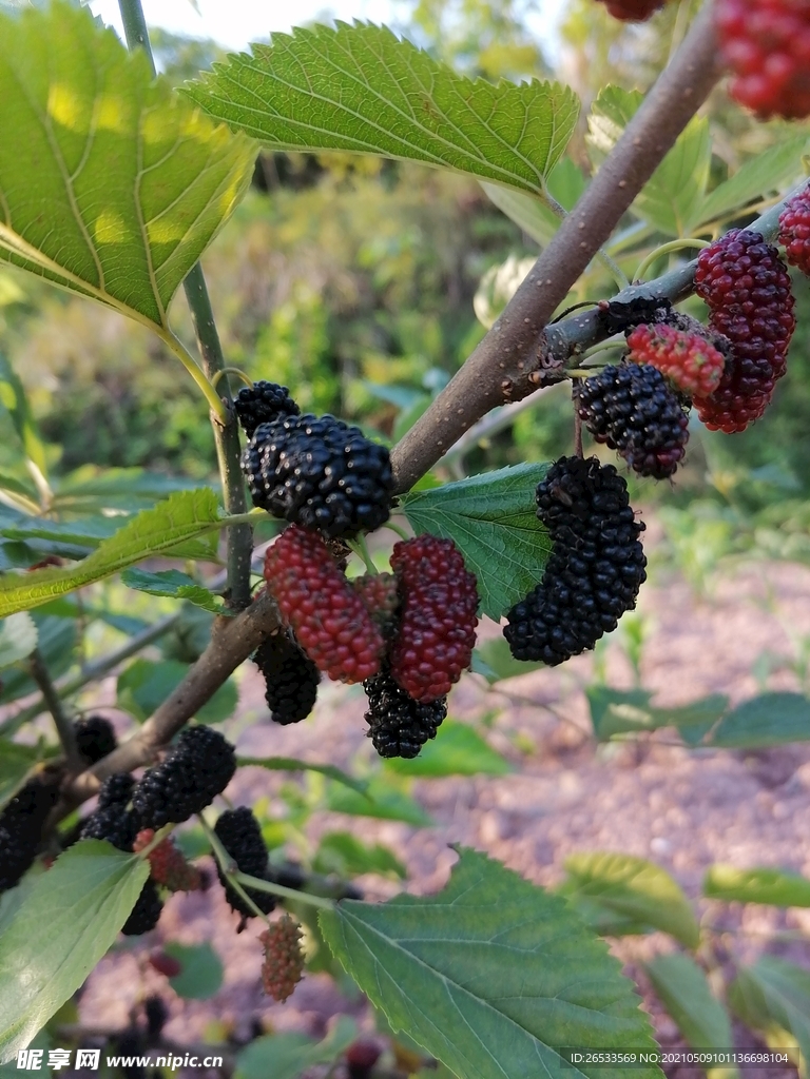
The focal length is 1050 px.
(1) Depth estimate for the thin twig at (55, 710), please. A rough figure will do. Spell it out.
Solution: two hundred twenty-three millimetres
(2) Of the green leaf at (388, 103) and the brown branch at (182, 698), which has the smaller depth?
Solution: the green leaf
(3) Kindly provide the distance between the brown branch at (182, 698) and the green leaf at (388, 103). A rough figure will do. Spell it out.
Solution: one hundred five millimetres
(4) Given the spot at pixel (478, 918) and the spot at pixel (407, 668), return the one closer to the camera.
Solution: the spot at pixel (407, 668)
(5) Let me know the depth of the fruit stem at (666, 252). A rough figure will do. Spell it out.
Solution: one hundred sixty-eight millimetres
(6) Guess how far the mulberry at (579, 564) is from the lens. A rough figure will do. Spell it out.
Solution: one hundred fifty-three millimetres
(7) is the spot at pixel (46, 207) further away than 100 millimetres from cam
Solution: yes
